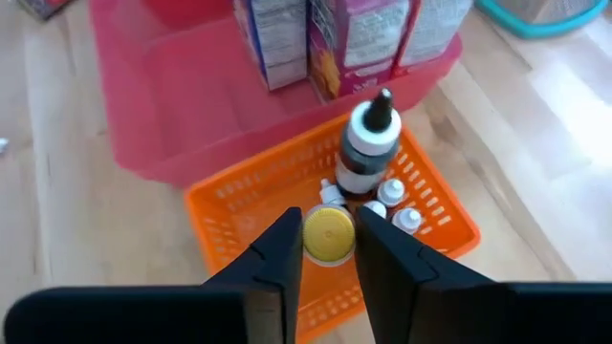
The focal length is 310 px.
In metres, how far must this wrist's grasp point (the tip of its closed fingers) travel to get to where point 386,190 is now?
0.108

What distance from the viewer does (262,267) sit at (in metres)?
0.065

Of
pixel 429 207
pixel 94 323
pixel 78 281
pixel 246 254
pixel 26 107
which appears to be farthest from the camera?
pixel 26 107

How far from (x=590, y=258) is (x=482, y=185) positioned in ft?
0.291

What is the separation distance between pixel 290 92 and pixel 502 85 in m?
0.197

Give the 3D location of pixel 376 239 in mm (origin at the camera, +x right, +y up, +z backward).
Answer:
(19, -18, -81)

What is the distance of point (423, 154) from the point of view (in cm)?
20.2

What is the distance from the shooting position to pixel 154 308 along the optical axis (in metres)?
0.036

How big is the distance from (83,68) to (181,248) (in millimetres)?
217

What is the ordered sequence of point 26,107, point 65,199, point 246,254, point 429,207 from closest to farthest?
point 246,254
point 429,207
point 65,199
point 26,107

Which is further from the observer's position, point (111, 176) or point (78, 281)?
point (111, 176)

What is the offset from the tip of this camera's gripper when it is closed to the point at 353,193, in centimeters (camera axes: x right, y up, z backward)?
(2.4, 0.2, -11.1)

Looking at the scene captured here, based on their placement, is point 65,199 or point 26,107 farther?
point 26,107

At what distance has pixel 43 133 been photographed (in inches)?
11.13

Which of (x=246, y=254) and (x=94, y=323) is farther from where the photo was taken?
(x=246, y=254)

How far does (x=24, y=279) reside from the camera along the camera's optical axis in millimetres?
236

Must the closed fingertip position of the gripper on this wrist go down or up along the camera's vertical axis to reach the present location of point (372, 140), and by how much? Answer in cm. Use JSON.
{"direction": "up", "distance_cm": 3.4}

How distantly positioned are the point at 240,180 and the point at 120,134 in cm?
8.8

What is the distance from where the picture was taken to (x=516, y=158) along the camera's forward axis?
25.9cm

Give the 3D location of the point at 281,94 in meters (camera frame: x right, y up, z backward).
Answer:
(-0.021, 0.070, -0.289)

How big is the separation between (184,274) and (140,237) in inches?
1.90

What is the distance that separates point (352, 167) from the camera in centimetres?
18.9

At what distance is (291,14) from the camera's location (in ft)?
0.702

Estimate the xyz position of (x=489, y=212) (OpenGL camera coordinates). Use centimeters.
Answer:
(14.5, -3.4, -24.4)

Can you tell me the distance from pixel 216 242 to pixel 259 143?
71 millimetres

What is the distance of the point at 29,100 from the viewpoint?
11.67 inches

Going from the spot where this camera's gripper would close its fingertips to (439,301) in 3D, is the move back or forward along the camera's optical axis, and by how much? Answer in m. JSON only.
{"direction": "back", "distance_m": 0.057}
